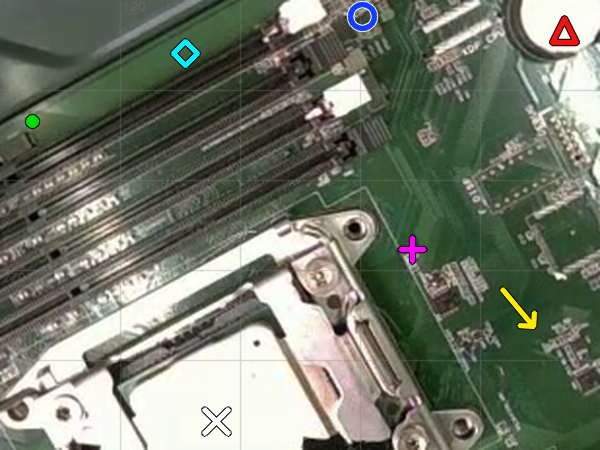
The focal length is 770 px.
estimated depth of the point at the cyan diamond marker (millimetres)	179
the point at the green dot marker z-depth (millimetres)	182
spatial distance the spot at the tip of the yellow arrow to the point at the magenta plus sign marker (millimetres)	35
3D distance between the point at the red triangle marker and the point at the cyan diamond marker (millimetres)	88
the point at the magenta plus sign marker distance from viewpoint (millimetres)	187
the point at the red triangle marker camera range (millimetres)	174
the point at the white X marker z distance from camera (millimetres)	185
